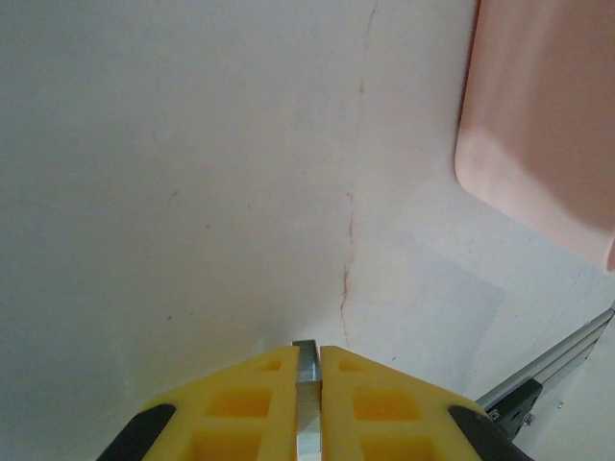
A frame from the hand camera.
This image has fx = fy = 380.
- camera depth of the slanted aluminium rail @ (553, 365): 350 mm.
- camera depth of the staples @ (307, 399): 84 mm.
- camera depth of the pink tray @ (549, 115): 80 mm.
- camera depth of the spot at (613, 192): 73 mm.
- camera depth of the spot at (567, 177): 80 mm.
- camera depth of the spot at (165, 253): 68 mm.
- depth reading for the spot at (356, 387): 70 mm.
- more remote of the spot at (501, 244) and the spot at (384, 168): The spot at (501, 244).
